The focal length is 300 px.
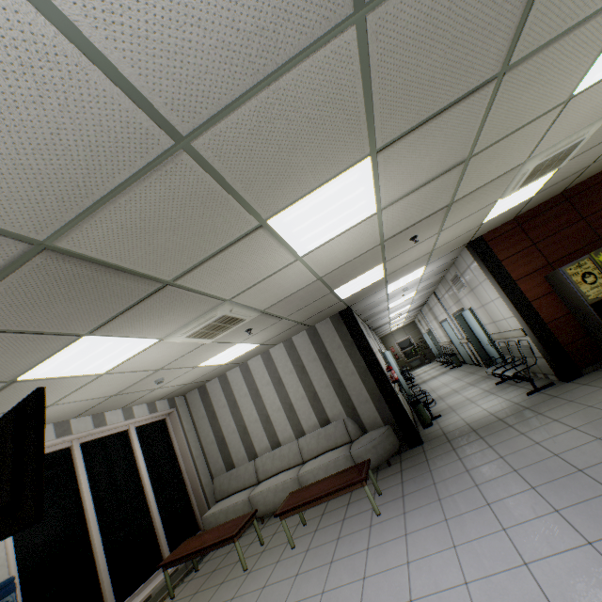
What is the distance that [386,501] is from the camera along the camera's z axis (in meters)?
4.57

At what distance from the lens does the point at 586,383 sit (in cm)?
528

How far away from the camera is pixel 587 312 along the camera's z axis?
5.36 meters

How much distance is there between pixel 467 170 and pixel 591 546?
11.4ft

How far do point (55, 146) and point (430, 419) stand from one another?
319 inches

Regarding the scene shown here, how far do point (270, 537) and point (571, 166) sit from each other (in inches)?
319

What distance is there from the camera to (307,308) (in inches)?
221

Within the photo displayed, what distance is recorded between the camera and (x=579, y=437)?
3768 mm

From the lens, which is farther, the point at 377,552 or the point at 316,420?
the point at 316,420

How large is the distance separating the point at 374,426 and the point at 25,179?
22.4 feet

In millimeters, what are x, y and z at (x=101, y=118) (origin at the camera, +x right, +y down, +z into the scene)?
(-834, -763, 1256)

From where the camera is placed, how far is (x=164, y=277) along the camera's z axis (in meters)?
2.55

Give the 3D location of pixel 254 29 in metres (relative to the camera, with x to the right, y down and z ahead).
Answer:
(-0.19, -1.09, 1.21)

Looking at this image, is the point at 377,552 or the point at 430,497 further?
the point at 430,497

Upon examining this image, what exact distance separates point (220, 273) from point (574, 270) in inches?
244

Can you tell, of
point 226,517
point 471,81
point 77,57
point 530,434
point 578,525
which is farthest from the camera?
point 226,517

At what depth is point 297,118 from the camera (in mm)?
1691

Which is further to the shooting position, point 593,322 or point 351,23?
point 593,322

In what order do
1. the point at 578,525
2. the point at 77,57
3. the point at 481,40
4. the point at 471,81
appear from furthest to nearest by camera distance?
the point at 578,525 → the point at 471,81 → the point at 481,40 → the point at 77,57

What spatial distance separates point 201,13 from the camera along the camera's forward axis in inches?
43.2

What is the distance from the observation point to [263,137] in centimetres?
171

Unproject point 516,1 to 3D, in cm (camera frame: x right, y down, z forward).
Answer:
(118, -163, 164)

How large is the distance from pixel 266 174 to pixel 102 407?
5624 mm
